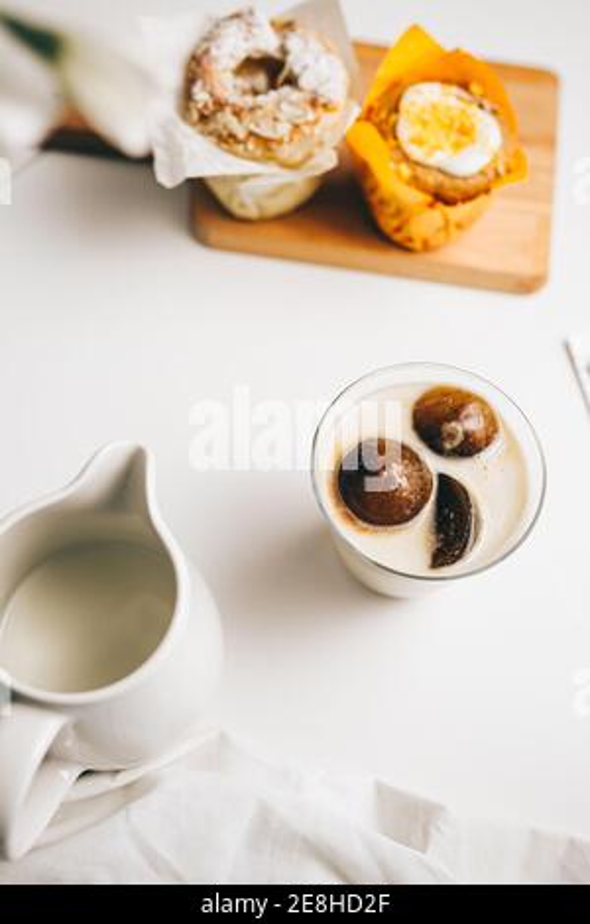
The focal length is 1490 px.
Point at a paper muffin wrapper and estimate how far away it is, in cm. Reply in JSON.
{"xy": [386, 177], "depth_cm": 64.5}
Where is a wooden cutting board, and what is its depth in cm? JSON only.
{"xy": [366, 248], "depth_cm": 67.7}
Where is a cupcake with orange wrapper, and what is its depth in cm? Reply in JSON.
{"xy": [433, 142], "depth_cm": 65.0}
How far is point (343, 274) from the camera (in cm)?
68.5
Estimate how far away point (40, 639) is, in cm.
57.3
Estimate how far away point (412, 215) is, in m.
0.652
